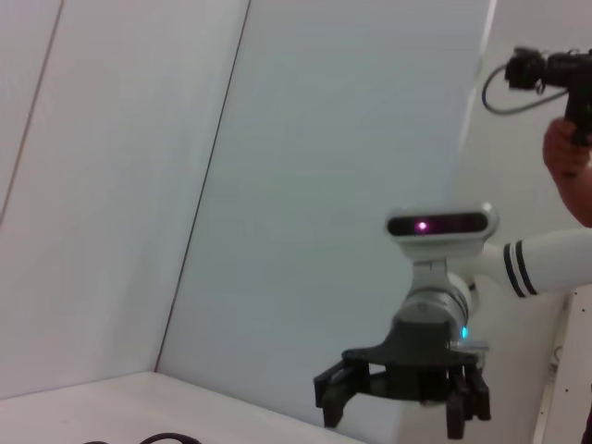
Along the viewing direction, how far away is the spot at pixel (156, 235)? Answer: About 33.7 in
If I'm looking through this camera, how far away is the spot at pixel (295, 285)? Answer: About 35.2 in
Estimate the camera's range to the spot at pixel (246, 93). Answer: About 37.9 in
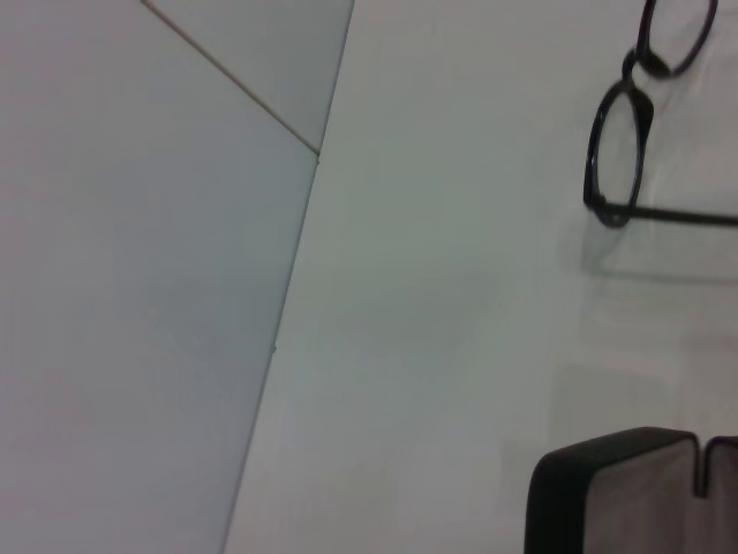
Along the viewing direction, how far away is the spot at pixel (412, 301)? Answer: About 15.1 in
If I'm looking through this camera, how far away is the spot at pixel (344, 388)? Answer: About 15.2 in
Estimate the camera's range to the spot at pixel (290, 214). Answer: About 17.9 in
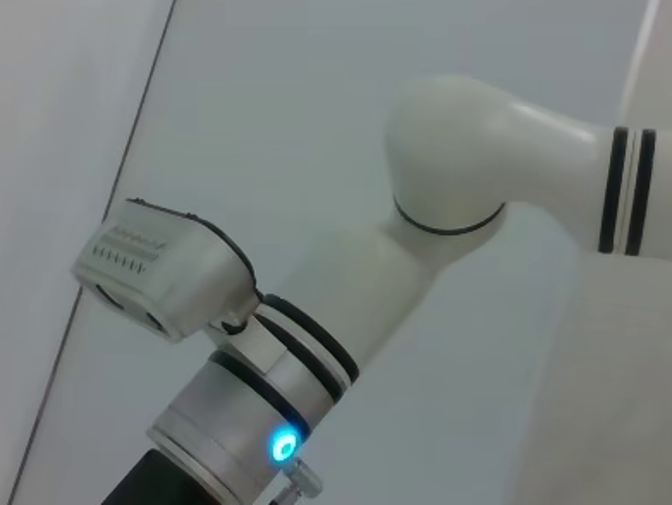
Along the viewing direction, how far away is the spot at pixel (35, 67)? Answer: About 29.9 in
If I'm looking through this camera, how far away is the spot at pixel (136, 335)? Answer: About 35.0 in
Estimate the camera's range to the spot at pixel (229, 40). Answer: About 36.4 in
